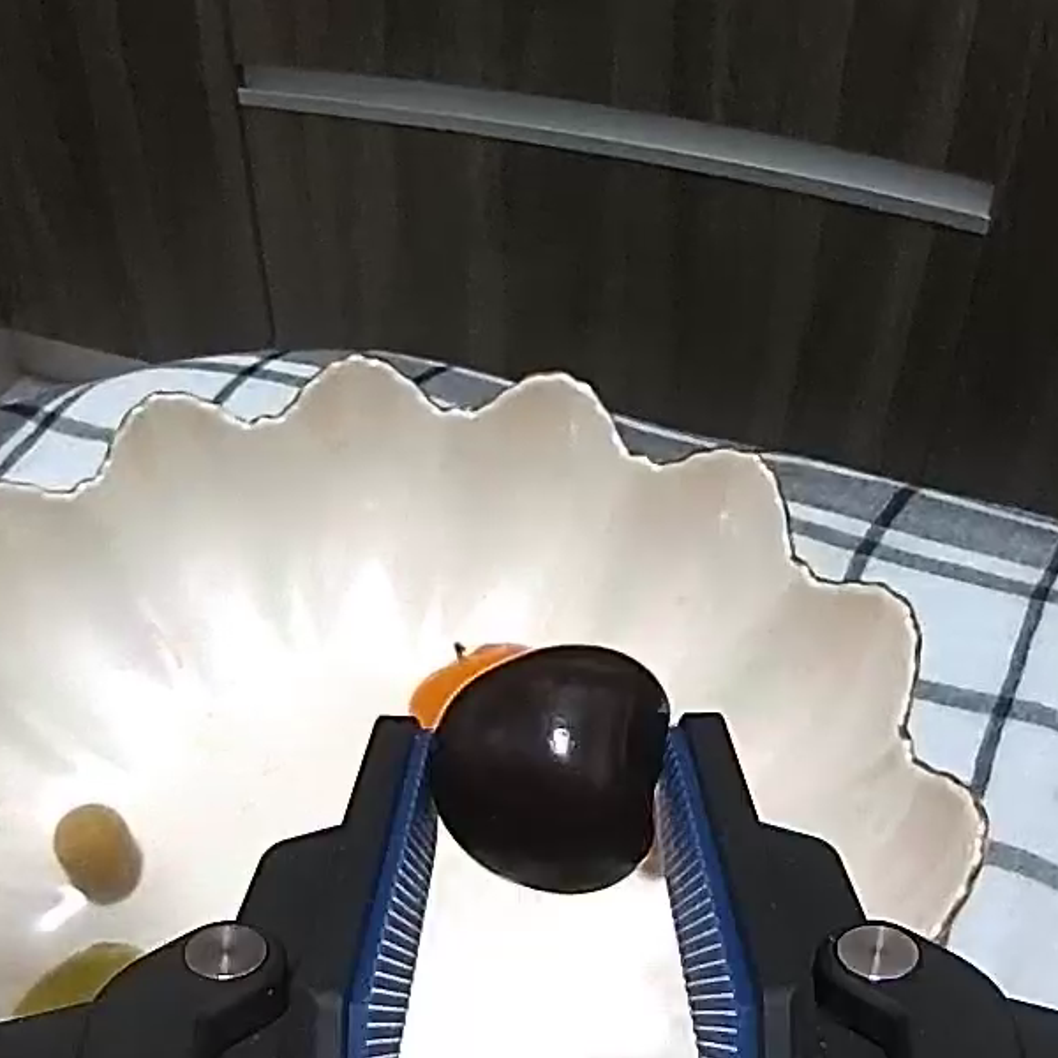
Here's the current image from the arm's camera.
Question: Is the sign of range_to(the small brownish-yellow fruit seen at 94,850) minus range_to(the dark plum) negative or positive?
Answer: positive

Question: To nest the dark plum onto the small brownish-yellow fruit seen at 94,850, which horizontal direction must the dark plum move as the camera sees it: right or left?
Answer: left

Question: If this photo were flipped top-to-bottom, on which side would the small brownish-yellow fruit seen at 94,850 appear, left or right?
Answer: left

